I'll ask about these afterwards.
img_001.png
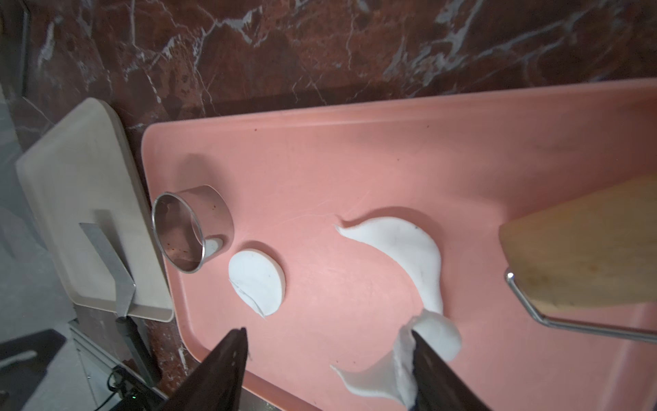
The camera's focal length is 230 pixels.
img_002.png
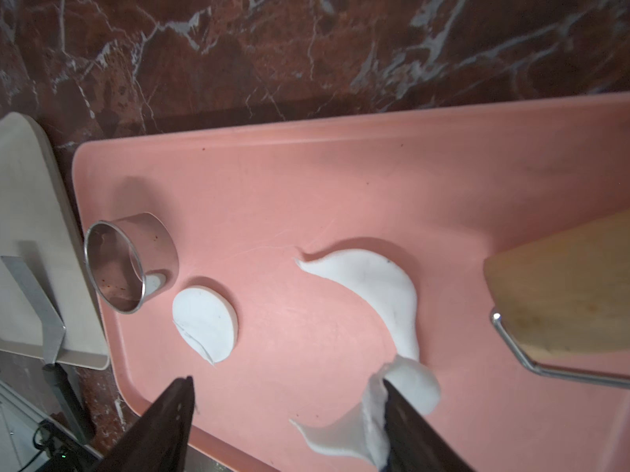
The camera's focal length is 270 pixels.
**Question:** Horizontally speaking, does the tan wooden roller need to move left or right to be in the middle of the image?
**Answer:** left

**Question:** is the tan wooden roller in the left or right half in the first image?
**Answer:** right

